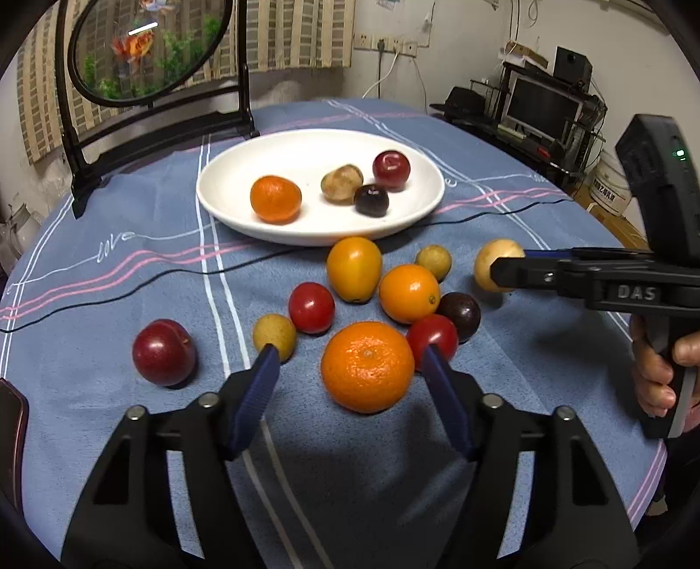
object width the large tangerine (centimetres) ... 4
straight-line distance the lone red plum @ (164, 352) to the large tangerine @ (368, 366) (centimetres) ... 10
